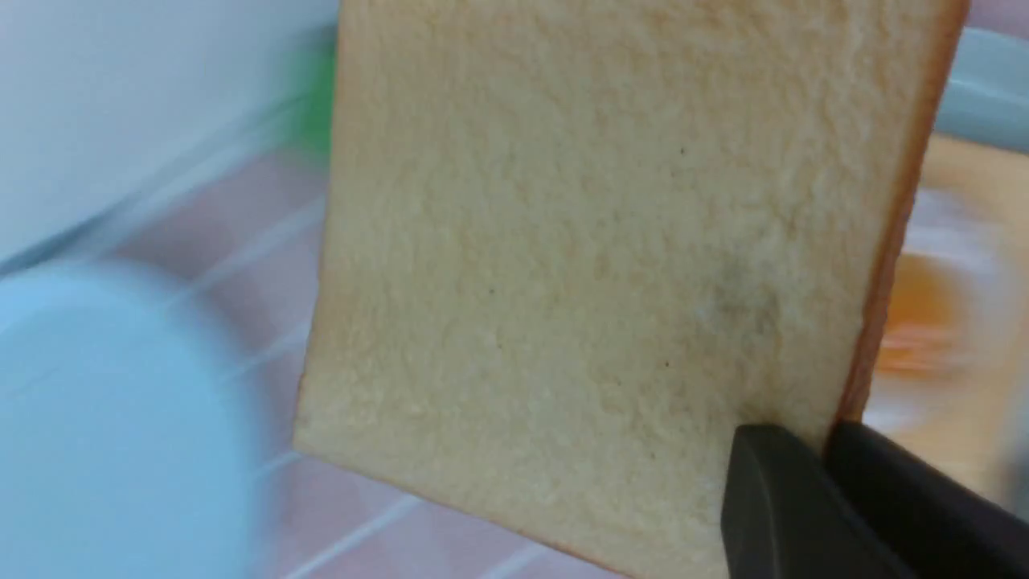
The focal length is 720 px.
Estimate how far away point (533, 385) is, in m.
0.124
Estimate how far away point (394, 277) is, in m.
0.129
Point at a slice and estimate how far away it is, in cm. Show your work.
Position in the image: (594, 242)
Opposite edges: (325, 237), (887, 299)
Apparent size = sqrt((887 - 325)^2 + (299 - 237)^2) = 565 px
Physical size: about 9.3 cm
Distance = focal length * physical size / apparent size = 720 * 9.3 / 565 = 11.9 cm
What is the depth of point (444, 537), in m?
0.275
